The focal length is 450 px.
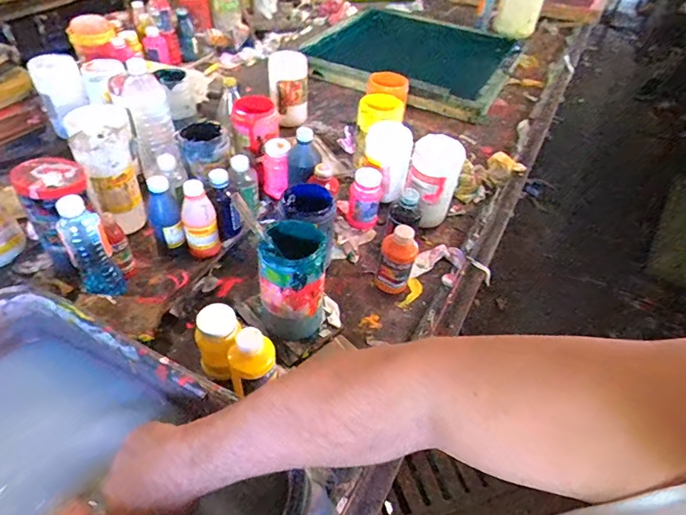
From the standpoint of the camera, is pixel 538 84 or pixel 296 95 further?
pixel 538 84

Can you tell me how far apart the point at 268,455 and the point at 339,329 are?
35.7 cm

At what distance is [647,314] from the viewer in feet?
7.972

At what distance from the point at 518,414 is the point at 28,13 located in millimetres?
2221

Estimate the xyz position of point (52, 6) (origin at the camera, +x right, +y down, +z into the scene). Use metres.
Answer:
(-1.144, -0.987, 1.776)

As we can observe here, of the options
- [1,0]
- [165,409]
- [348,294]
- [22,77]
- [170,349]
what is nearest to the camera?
[165,409]

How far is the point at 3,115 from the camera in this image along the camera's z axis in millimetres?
1003

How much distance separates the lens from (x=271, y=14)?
5.718 feet

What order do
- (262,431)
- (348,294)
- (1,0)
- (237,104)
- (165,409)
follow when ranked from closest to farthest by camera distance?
(262,431), (165,409), (348,294), (237,104), (1,0)

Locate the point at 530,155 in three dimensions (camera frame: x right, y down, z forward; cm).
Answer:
(54.1, -29.5, 130.0)

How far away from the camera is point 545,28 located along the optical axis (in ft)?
6.415

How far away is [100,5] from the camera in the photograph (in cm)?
186.1

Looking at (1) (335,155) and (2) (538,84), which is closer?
(1) (335,155)

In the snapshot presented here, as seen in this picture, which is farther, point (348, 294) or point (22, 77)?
point (22, 77)

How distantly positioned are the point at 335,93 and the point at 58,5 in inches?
49.82

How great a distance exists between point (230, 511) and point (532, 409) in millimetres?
330

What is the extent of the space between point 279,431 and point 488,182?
87.2 centimetres

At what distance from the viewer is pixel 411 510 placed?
1.416m

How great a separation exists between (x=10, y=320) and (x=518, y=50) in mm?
1644

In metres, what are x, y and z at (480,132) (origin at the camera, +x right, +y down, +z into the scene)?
(0.392, -0.358, 1.290)

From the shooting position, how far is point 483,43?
1.693m

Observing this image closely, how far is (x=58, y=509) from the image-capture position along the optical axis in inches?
17.57

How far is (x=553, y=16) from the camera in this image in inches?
80.89
